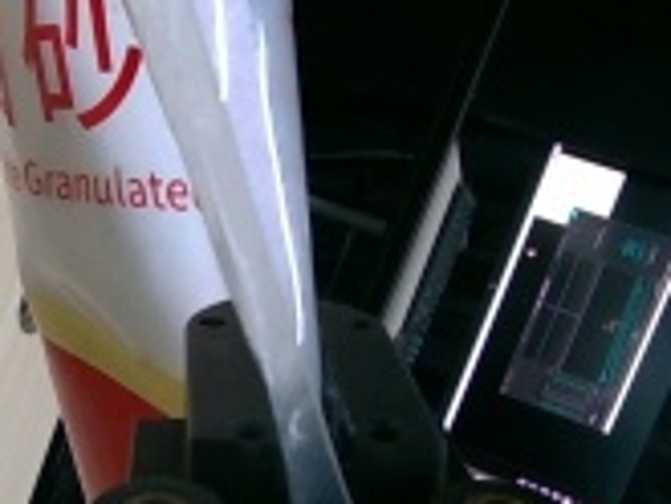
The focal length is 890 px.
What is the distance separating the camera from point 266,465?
79mm

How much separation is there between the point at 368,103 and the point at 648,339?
74.6cm

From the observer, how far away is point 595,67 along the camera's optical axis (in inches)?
65.58

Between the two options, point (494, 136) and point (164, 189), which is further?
point (494, 136)

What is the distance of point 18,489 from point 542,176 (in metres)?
1.208

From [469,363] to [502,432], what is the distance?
0.442ft

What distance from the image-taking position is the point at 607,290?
62.47 inches

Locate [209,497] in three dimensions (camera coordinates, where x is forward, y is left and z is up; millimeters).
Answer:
(70, 10, -20)

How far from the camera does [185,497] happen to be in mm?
70

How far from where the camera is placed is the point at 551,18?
5.626ft

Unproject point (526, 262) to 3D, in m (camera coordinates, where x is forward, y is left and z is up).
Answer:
(1.608, -0.324, -0.021)

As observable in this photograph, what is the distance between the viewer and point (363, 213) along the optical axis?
1732 mm

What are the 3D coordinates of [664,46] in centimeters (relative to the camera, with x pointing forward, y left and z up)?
(170.2, -57.3, 36.0)

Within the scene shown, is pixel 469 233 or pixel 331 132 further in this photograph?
pixel 331 132

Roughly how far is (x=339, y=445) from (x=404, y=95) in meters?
1.881

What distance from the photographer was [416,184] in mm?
1305

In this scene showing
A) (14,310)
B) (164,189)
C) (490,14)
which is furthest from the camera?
(490,14)

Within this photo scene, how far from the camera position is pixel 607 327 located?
1.590 metres

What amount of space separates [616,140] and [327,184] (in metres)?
0.581

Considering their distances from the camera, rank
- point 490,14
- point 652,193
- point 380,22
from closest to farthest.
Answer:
point 490,14 < point 652,193 < point 380,22

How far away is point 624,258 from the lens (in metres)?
1.580

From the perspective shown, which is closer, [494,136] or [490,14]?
[490,14]

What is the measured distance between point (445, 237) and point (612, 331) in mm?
337
